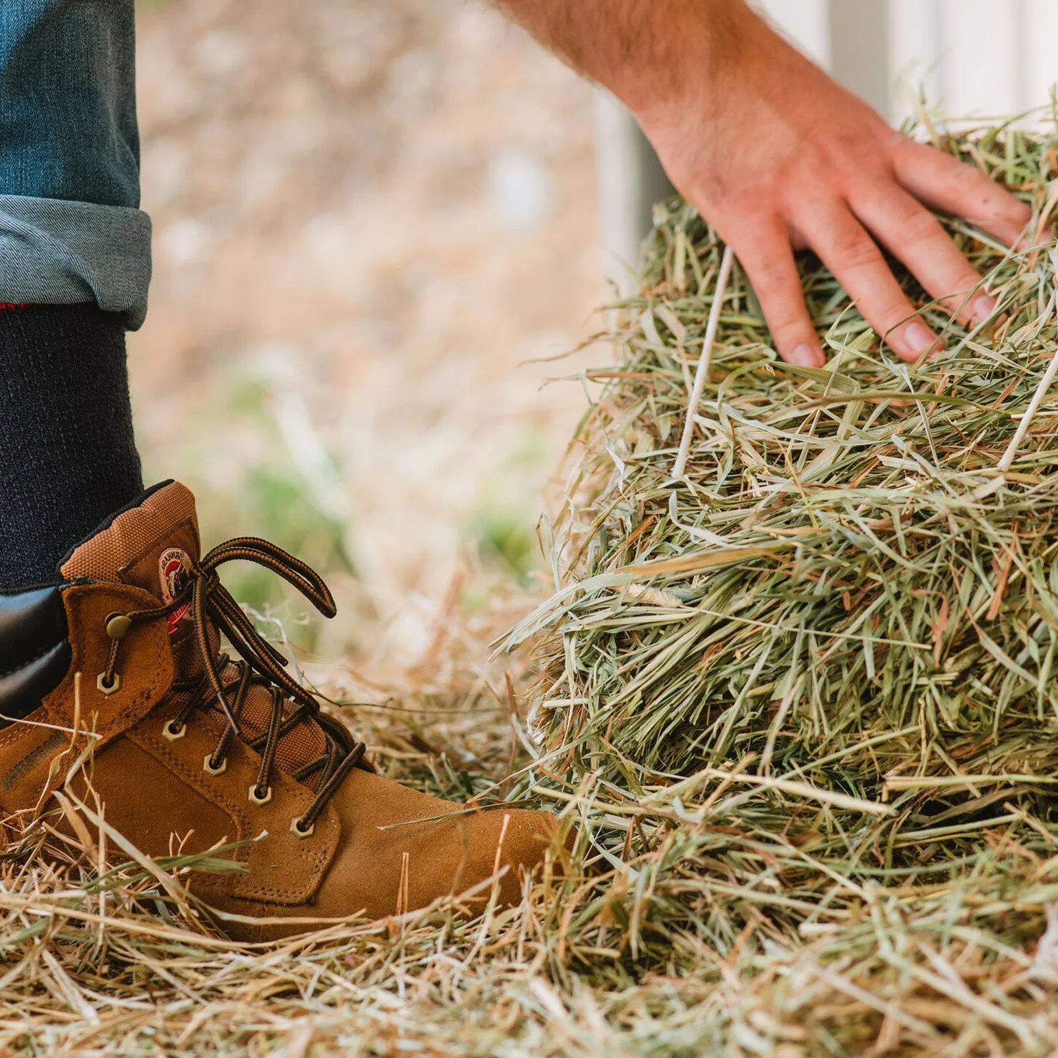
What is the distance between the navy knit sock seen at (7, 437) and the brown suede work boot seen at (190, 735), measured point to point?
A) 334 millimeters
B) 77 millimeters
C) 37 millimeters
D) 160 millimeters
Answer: D
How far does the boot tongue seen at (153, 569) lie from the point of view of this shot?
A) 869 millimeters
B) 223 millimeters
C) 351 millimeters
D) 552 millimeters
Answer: A
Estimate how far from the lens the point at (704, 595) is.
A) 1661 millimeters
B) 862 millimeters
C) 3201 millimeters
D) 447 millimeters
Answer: B
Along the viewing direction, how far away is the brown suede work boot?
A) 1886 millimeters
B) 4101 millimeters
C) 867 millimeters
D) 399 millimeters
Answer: C
